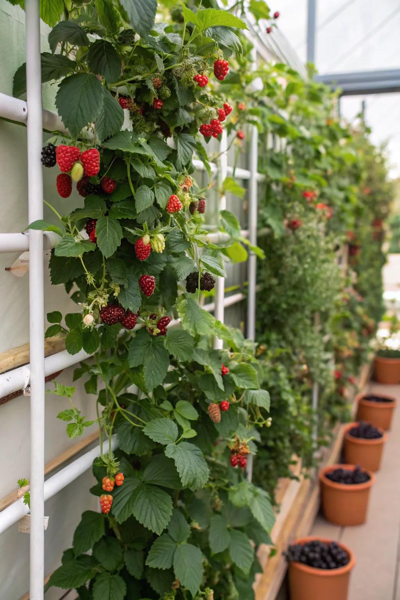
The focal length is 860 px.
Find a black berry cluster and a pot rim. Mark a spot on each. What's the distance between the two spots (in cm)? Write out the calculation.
Black berry cluster: at (318, 554), depth ≈ 267.5 cm
Pot rim: at (324, 570), depth ≈ 259.2 cm
Offset in the image plane ≈ 2.5 cm
Depth offset = 267.5 - 259.2 = 8.3 cm
Total distance = √(offset in the image plane² + depth offset²) = √(2.5² + 8.3²) = 8.7 cm
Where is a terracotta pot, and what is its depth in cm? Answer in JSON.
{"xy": [344, 498], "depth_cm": 320.6}
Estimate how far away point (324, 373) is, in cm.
299.3
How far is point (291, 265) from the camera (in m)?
2.727
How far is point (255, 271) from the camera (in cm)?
273.5
